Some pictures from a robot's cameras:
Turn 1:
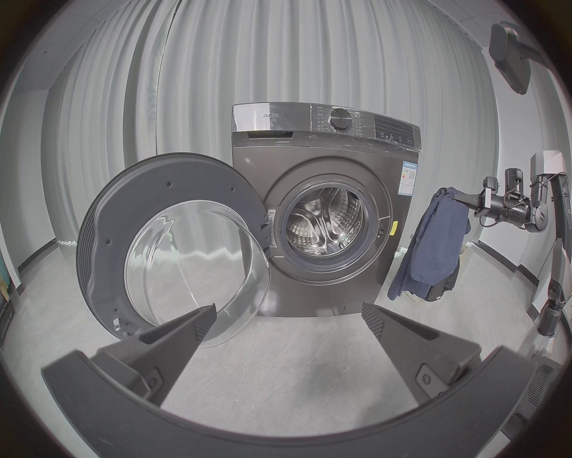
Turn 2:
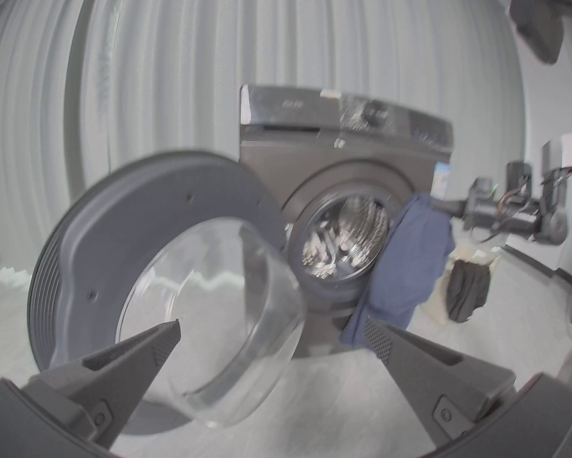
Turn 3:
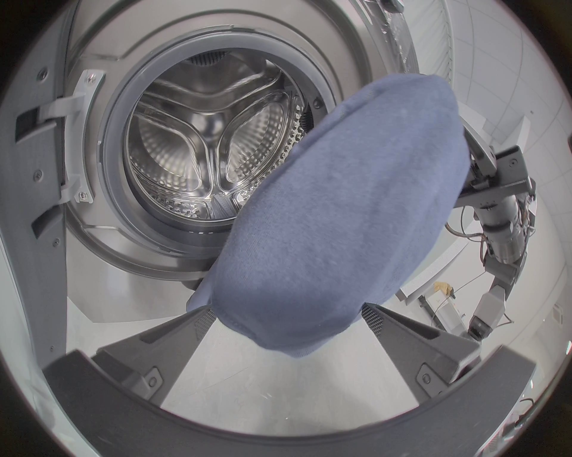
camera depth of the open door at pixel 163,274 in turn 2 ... 174 mm
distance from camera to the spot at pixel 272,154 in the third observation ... 509 mm
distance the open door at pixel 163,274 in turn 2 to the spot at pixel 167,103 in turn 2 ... 955 mm
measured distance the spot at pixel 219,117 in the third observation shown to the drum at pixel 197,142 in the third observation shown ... 89 mm
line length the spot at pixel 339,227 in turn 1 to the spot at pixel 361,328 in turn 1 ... 524 mm
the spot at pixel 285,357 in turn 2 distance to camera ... 310 mm
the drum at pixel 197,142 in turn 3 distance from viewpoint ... 349 mm
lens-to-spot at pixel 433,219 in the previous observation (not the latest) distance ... 336 mm
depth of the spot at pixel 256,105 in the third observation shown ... 354 mm
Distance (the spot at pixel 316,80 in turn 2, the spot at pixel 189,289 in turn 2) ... 1016 mm
